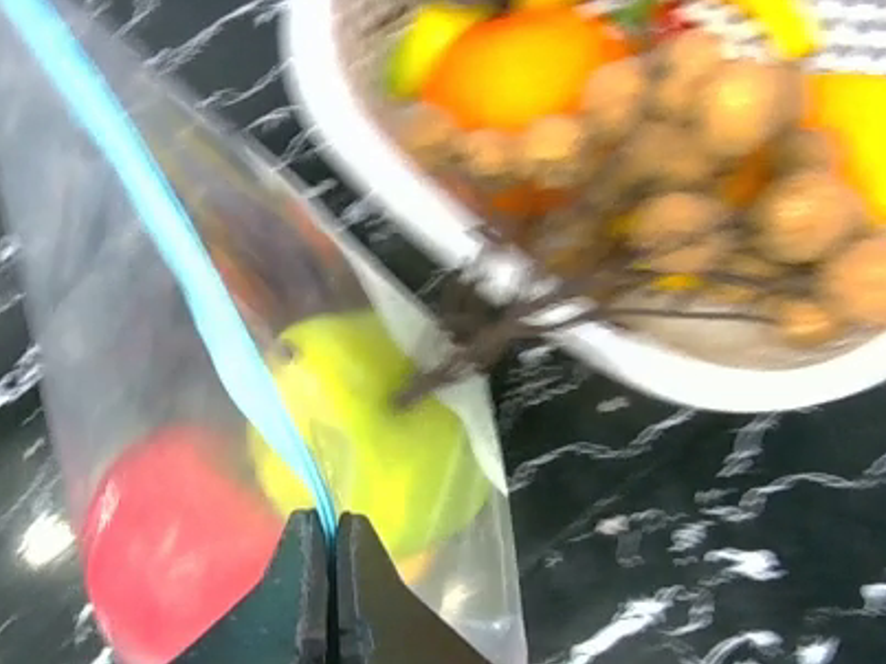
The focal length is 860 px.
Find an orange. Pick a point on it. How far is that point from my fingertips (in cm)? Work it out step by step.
Where the fingertips would meet: at (332, 530), depth: about 14.9 cm
Orange: at (517, 69), depth: about 28.5 cm
Ahead = object depth - fingertip depth = 28.5 - 14.9 = 13.6 cm
Right of the fingertips: about 6.0 cm
Down from the fingertips: about -13.5 cm
Distance = sqrt(ahead^2 + right^2 + down^2) = sqrt(13.6^2 + 6.0^2 + (-13.5)^2) = 20.1 cm
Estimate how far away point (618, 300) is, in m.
0.262
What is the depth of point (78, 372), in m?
0.390
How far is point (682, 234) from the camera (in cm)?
25.4
